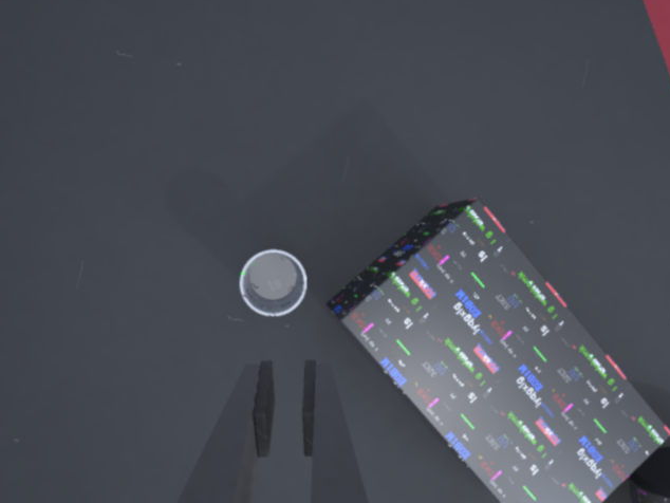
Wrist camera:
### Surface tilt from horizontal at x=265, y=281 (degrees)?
0 degrees

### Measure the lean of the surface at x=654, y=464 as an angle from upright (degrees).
0 degrees

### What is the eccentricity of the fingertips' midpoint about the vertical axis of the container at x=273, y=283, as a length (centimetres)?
0.7cm

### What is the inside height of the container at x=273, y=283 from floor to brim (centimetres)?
6.3cm

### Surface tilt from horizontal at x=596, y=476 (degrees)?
0 degrees

